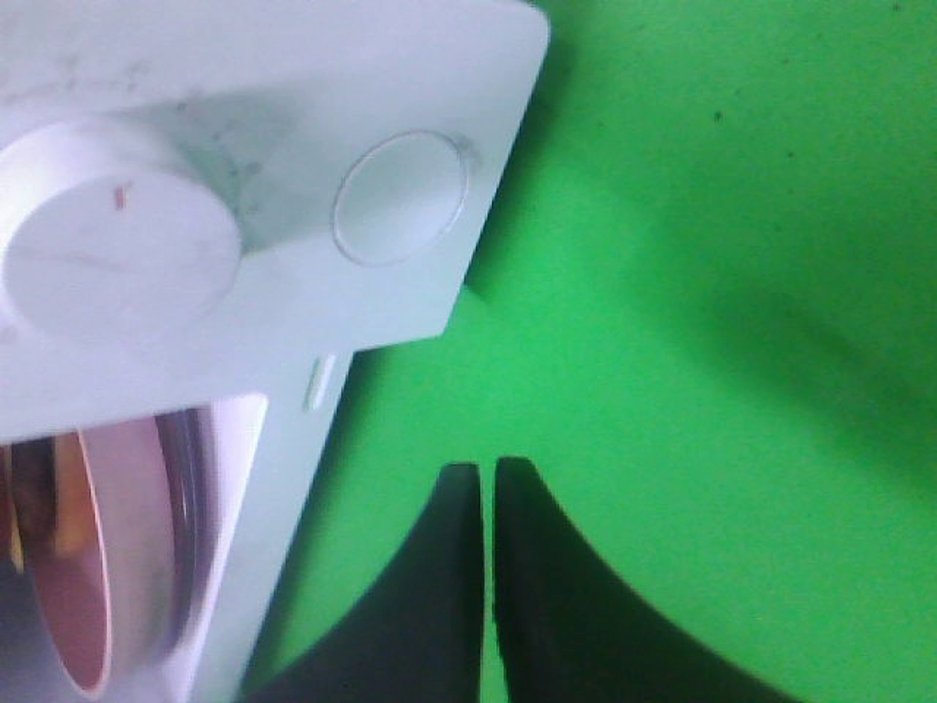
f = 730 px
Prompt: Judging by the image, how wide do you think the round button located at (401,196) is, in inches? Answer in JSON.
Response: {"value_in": 1.3}

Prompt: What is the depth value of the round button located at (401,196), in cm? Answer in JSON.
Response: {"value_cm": 15.7}

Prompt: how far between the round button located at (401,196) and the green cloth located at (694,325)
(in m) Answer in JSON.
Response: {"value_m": 0.073}

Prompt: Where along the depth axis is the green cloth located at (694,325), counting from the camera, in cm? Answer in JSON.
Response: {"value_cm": 16.9}

